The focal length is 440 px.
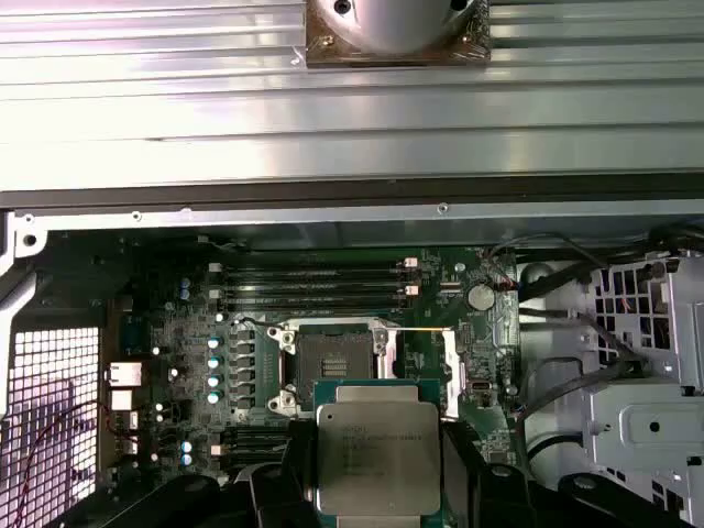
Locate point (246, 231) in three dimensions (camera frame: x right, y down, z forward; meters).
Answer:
(-0.071, -0.026, 0.294)

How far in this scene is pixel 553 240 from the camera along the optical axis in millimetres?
327

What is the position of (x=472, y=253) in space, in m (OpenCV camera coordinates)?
(0.094, -0.013, 0.340)

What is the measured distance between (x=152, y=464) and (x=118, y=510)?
37 millimetres

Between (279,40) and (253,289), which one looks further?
(279,40)

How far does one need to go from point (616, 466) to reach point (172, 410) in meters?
0.30

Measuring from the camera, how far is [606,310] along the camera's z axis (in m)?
0.33

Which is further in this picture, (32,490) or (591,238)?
(591,238)

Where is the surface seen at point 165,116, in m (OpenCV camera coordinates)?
(-0.161, -0.133, 0.373)

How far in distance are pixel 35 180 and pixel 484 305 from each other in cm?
38.6

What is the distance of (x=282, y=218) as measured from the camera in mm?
193

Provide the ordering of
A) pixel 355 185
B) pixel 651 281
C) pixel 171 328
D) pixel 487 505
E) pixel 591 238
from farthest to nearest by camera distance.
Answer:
pixel 171 328
pixel 591 238
pixel 651 281
pixel 355 185
pixel 487 505

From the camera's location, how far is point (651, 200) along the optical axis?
191 mm

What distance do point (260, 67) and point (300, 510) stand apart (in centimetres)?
37.6

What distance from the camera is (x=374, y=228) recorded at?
26.9 centimetres

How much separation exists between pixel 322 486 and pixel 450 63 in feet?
1.14

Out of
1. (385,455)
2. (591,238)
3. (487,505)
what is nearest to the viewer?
(487,505)

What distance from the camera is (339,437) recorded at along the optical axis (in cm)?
15.2

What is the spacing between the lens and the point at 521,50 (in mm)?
371

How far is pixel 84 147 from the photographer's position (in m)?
0.37

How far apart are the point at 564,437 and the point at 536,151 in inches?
9.06

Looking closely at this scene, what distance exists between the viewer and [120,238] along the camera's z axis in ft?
0.90
